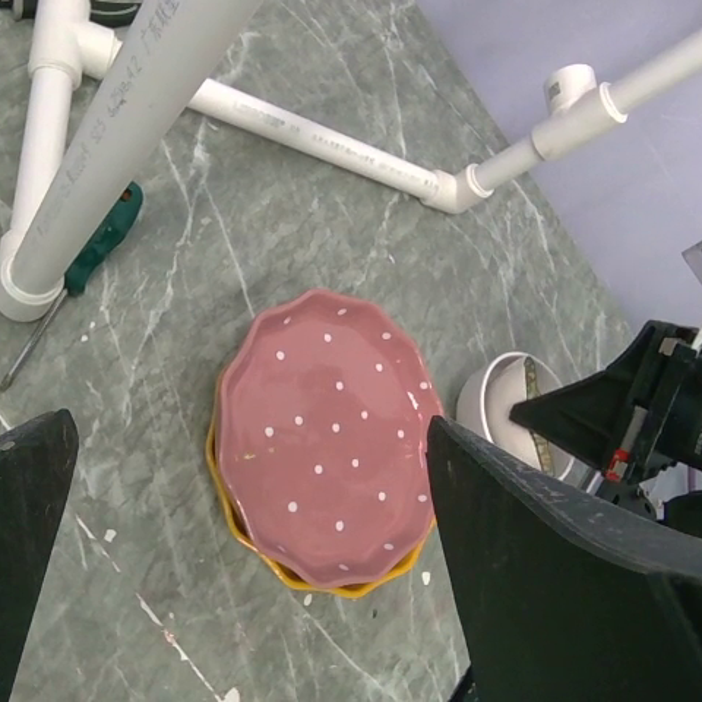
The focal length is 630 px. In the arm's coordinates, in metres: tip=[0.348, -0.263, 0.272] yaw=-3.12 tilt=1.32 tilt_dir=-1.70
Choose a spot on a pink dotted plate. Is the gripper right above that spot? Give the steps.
Pink dotted plate: pixel (329, 402)
Where the gripper would land: (46, 534)
Offset right in the picture ~ 0.169 m
Offset up in the picture ~ 0.095 m
Picture right, in the arm's axes = (cos(yaw), sin(yaw)) = (cos(-3.12), sin(-3.12)) = (-1.000, -0.022)
Picture up, in the arm's axes = (-sin(yaw), cos(yaw)) = (0.022, -1.000)
Move = offset right * picture right + offset up * picture up = 0.169 * (-1.000, -0.022) + 0.095 * (0.022, -1.000) = (-0.167, -0.099) m
New position = tip + move = (0.348, -0.263) + (-0.167, -0.099) = (0.181, -0.362) m
Length of the move = sqrt((-0.167)**2 + (-0.099)**2) = 0.194 m
Lined up (within 0.02 m)? 0.194 >= 0.02, so no
